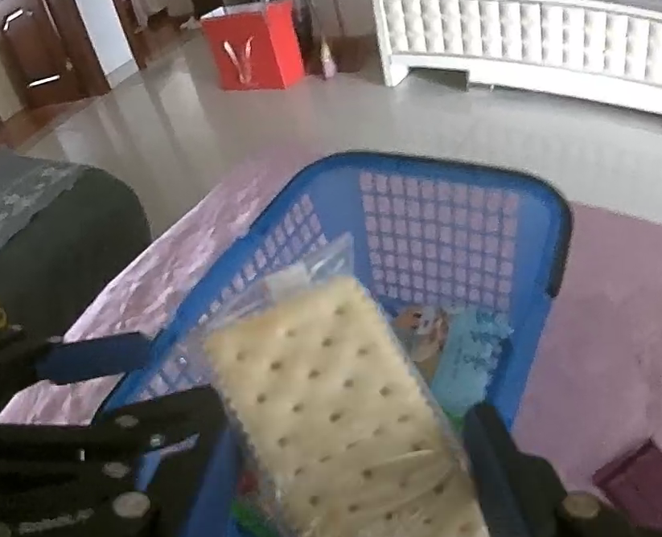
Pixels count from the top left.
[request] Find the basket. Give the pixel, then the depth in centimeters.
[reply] [450, 212], 31.6 cm
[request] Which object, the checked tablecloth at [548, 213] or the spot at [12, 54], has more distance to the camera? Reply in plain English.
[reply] This image doesn't seem to have a checked tablecloth in it.
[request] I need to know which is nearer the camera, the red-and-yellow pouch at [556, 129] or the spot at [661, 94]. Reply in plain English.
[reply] No red-and-yellow pouch in view, so I can't say.
